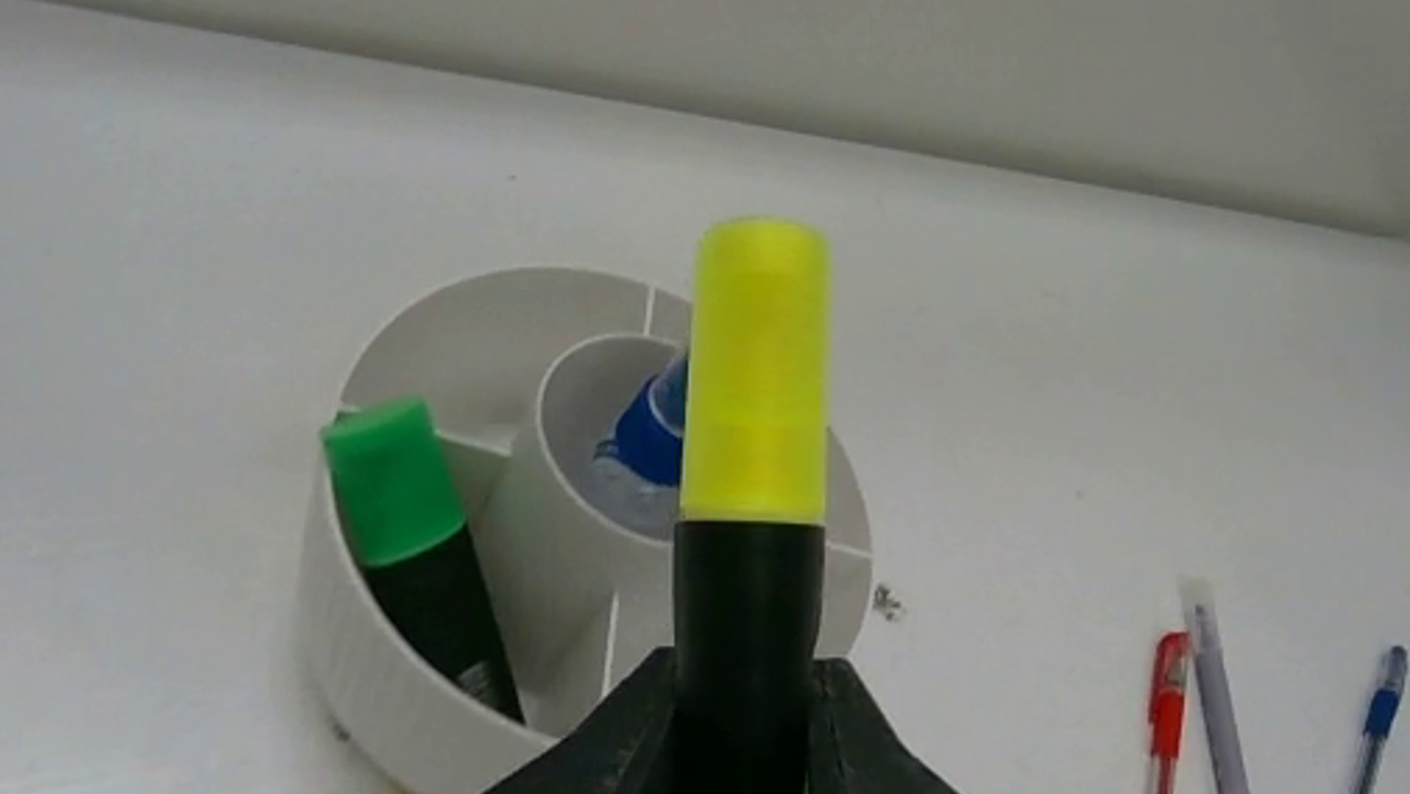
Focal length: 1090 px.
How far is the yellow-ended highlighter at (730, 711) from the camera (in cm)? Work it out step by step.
True span ≈ 1.4 cm
Edges: (676, 710), (807, 713)
Apparent span = sqrt((807 - 676)^2 + (713 - 710)^2) = 131 px
Depth = focal length * true span / apparent span = 1090 * 1.4 / 131 = 11.6 cm
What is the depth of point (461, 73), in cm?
47.3
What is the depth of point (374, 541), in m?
0.252
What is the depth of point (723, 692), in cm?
11.7
